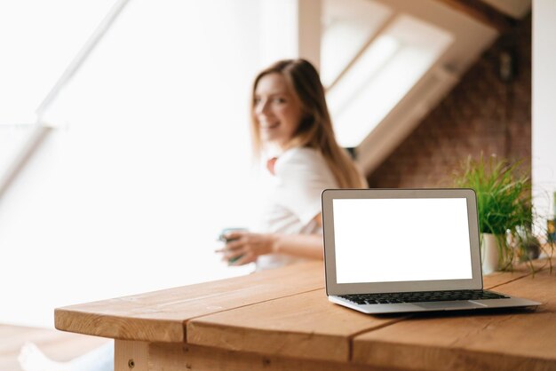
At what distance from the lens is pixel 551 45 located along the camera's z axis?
12.2ft

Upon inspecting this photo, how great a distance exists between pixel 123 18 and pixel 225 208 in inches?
47.4

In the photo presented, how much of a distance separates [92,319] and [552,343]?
76 cm

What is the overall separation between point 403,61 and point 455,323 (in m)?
5.43

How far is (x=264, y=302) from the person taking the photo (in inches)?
58.7

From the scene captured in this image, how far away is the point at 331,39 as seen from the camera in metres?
5.74

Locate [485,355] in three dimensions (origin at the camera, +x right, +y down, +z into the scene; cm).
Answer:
(28, 23, 106)

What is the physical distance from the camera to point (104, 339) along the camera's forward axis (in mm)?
4129

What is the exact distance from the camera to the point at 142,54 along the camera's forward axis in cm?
441

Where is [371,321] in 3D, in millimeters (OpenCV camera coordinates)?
(153, 222, 1265)

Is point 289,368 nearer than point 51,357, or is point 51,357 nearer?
point 289,368

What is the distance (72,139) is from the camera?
4465mm

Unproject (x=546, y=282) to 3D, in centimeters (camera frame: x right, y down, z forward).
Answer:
(63, 23, 180)

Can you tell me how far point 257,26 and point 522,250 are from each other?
8.35 feet

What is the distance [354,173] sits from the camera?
8.47 feet

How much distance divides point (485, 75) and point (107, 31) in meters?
4.11

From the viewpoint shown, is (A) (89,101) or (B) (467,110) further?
(B) (467,110)

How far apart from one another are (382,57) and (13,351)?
3.86 metres

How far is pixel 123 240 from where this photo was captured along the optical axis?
4.57 metres

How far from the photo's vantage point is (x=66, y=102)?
173 inches

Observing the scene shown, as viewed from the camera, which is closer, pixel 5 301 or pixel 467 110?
pixel 5 301

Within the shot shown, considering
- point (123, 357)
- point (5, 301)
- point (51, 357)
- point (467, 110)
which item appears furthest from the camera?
point (467, 110)

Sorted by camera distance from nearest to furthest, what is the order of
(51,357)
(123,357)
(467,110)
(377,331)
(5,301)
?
(377,331), (123,357), (51,357), (5,301), (467,110)
